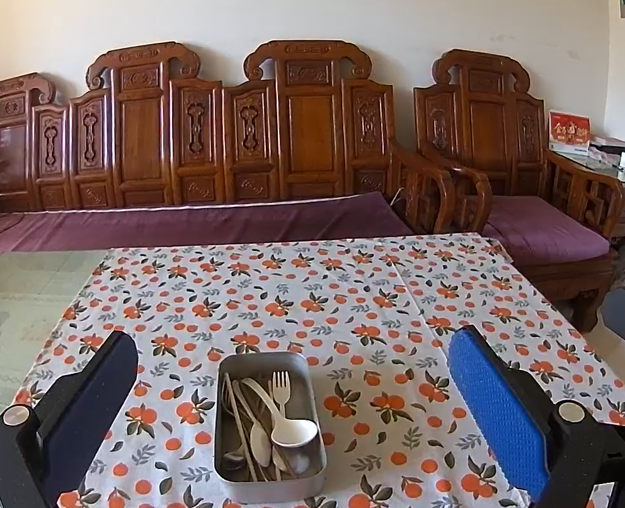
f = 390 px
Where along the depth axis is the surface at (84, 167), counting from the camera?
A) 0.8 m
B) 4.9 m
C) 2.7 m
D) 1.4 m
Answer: D)
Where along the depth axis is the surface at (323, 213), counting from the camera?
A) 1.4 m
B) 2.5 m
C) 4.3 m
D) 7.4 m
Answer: A)
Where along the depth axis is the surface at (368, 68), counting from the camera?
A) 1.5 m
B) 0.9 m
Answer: A)
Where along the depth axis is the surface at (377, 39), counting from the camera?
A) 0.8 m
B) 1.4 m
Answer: B)
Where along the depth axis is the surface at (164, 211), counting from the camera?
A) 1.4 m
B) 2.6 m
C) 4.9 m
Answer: A)
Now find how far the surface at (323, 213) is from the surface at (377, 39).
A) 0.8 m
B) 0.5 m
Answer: A)
